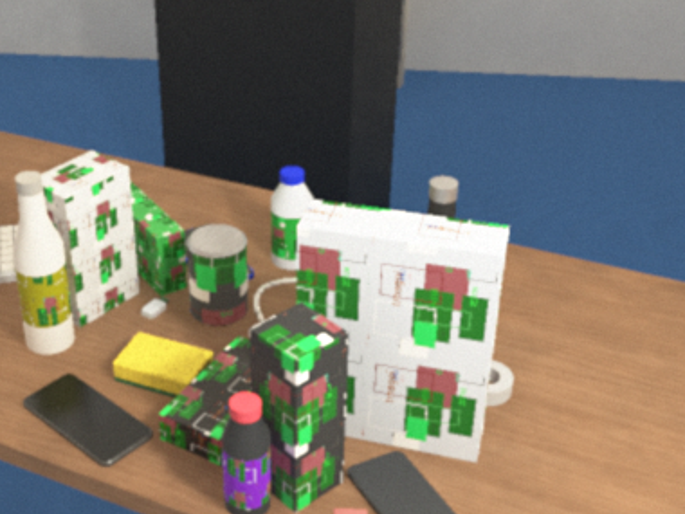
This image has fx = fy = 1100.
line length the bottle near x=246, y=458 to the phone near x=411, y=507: 0.180 m.
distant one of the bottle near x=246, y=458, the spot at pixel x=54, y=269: The spot at pixel x=54, y=269.
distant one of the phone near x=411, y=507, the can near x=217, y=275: The can.
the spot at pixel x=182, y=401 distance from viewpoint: 1.189 m.
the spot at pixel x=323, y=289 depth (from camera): 1.112 m.
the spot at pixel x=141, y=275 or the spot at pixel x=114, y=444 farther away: The spot at pixel x=141, y=275.
